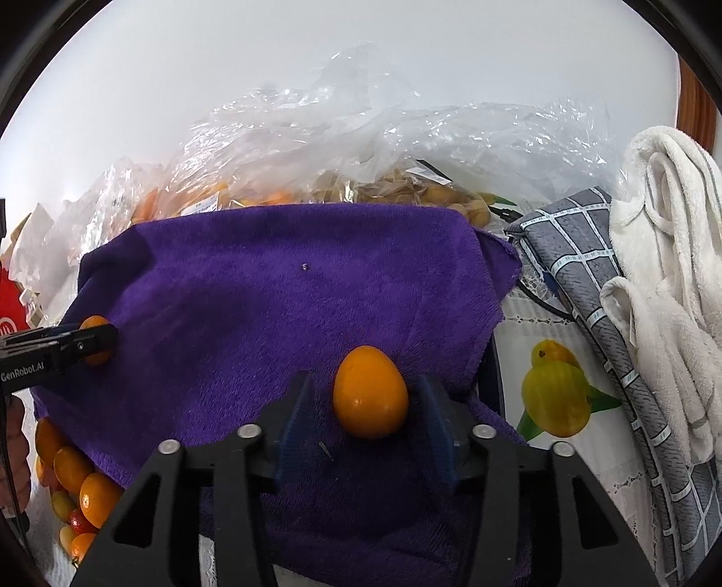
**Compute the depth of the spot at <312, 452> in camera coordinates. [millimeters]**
112 mm

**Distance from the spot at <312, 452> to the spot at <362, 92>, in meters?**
0.25 m

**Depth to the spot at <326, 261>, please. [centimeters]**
20 cm

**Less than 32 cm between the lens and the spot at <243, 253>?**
yes

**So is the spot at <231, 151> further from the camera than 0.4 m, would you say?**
no

